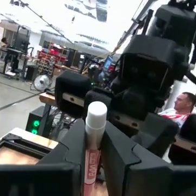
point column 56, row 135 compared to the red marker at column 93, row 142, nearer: the red marker at column 93, row 142
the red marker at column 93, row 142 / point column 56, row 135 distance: 239.8 cm
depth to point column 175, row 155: 20.0 cm
